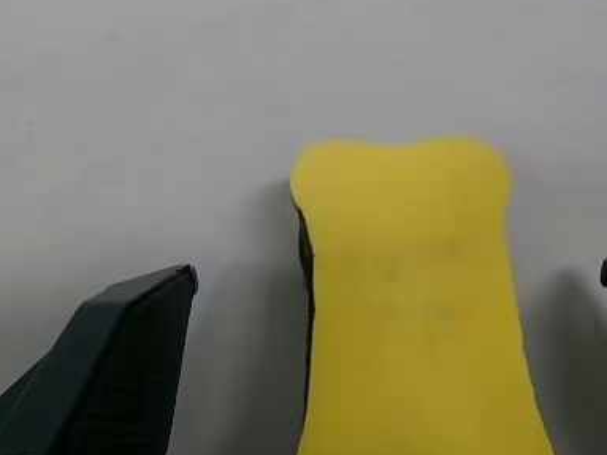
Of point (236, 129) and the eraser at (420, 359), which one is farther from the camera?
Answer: point (236, 129)
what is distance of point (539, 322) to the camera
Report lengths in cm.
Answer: 11
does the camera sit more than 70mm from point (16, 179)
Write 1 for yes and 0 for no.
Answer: 1
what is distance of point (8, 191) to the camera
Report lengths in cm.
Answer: 13
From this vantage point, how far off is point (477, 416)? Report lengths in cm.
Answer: 8
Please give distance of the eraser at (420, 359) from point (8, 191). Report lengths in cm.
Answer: 9
